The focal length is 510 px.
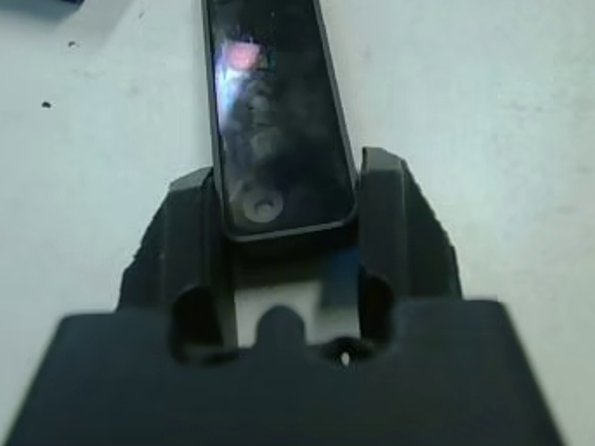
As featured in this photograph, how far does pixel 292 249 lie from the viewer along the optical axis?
0.330 feet

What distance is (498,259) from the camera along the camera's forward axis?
10.9 cm

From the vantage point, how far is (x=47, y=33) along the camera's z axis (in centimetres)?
13.9

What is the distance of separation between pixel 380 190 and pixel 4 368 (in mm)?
83

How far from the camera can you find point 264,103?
0.352 feet

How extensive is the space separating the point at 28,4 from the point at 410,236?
0.428 feet

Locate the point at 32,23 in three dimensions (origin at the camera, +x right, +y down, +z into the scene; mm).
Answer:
(-75, -56, 141)

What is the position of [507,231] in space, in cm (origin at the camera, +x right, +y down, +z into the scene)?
(4.5, 0.2, 11.2)

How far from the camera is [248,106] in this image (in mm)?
108

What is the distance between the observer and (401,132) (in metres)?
0.122

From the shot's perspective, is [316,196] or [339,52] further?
[339,52]

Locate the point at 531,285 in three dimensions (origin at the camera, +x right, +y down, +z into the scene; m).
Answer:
(0.048, 0.013, 0.107)

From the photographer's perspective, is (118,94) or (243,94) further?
(118,94)

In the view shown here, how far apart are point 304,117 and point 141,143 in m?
0.044

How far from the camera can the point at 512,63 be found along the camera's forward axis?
12.8cm

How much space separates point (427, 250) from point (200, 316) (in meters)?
0.037

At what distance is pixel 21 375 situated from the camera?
0.344 feet

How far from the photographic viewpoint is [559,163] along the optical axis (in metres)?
0.117

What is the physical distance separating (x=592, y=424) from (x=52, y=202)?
121 millimetres

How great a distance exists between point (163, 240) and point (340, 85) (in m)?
0.064

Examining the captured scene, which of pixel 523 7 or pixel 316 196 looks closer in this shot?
pixel 316 196
